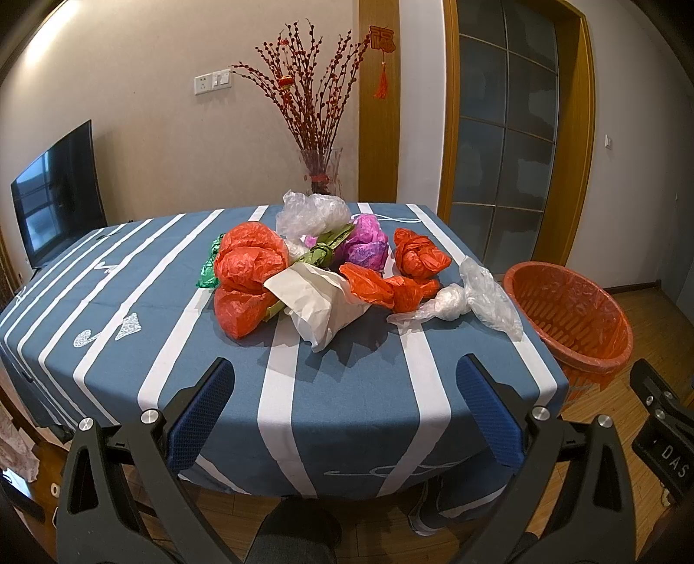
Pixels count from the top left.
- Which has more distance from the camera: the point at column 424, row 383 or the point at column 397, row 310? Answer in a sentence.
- Checking the point at column 397, row 310 against the point at column 424, row 383, the farther from the camera turns out to be the point at column 397, row 310.
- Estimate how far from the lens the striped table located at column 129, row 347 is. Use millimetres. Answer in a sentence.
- Relative to the camera, the striped table located at column 129, row 347 sits at a depth of 235 millimeters.
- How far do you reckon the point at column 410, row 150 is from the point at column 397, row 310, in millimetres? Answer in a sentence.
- The point at column 410, row 150 and the point at column 397, row 310 are 930 millimeters apart.
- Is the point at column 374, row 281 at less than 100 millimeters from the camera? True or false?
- false
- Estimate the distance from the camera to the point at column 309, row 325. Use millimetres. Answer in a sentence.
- The range from the camera to the point at column 309, row 325 is 215 millimeters.
